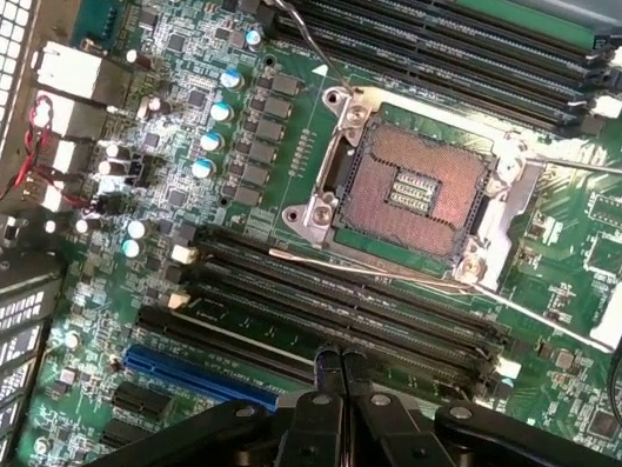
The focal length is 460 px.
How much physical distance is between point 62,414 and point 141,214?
11.0cm

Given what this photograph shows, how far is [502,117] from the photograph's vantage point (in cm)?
20.1

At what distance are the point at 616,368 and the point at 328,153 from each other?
0.487 ft

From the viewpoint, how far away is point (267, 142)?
206 mm

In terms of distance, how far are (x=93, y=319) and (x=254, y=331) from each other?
0.266 ft

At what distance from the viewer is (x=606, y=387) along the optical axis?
8.28 inches

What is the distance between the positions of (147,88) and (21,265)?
0.096 meters

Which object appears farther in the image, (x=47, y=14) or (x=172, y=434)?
(x=47, y=14)

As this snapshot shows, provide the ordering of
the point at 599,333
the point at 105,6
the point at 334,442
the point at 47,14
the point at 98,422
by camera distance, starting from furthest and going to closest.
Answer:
the point at 98,422
the point at 105,6
the point at 47,14
the point at 599,333
the point at 334,442

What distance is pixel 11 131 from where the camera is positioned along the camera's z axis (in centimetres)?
18.0

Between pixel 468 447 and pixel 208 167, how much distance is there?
150mm

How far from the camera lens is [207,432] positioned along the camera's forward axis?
0.302ft

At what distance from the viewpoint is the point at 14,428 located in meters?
0.228

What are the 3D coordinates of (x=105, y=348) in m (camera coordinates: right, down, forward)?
(-0.100, 0.056, 0.225)

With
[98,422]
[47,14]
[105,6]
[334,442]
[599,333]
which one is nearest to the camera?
[334,442]

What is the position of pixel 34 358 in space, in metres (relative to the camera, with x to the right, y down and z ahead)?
(-0.135, 0.061, 0.223)

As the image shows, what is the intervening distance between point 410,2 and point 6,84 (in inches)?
6.50

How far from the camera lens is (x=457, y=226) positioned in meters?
0.205

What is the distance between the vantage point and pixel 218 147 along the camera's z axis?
0.667 feet

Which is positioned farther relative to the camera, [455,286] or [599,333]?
[455,286]

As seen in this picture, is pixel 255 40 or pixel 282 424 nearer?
pixel 282 424

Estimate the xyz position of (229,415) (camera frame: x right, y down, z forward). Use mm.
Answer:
(-17, 39, 99)

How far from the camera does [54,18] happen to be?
0.182 meters
